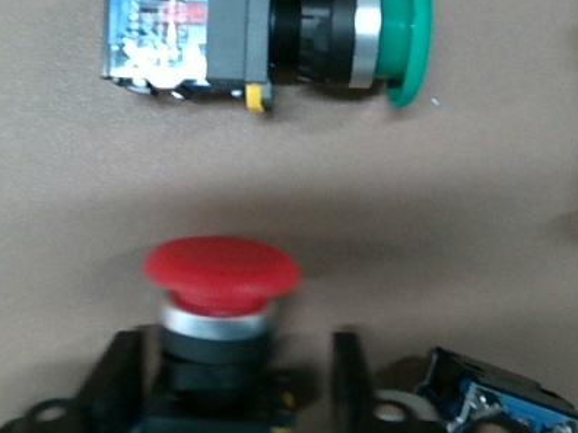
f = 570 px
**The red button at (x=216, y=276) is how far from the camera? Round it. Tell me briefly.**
The red button at (x=216, y=276) appears at a camera distance of 14 centimetres.

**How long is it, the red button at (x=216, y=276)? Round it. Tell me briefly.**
The maximum extent of the red button at (x=216, y=276) is roughly 4 centimetres.

